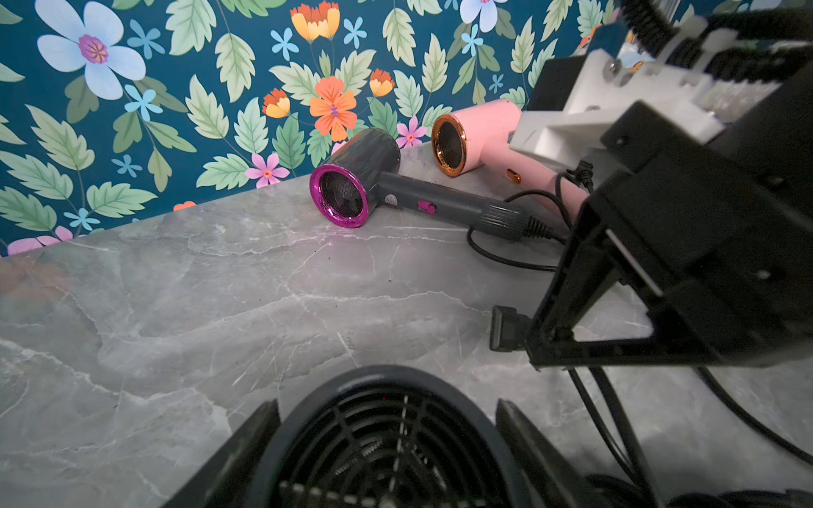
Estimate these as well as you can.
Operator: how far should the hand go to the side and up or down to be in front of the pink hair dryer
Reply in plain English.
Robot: The move is 0.096m right and 0.056m up.
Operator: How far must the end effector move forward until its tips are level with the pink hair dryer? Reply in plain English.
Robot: Roughly 0.319m ahead of the tips.
